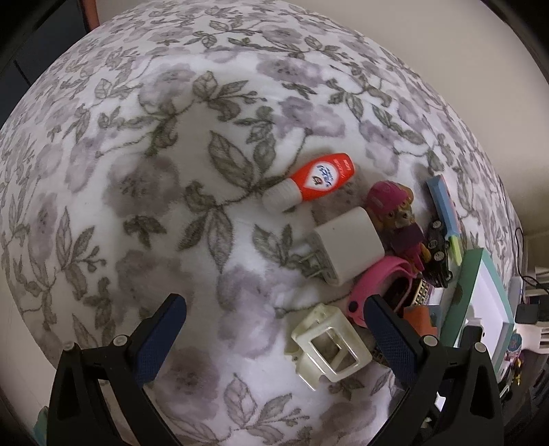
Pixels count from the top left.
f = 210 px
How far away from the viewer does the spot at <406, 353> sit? The distance from the camera to the spot at <406, 353> is 62 millimetres.
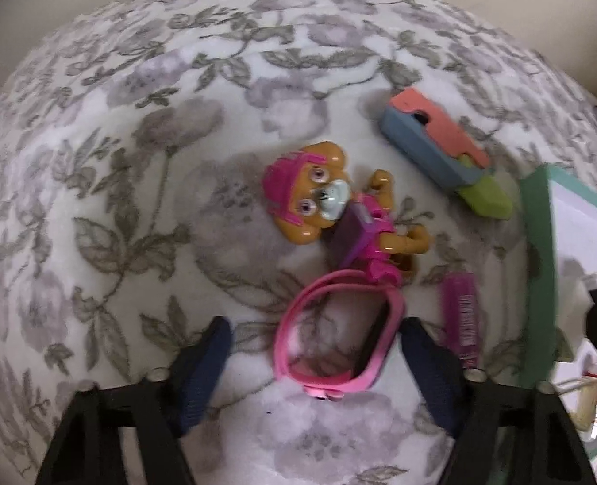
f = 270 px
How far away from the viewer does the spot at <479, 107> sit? The distance from the camera to the spot at <479, 107> is 166 millimetres.
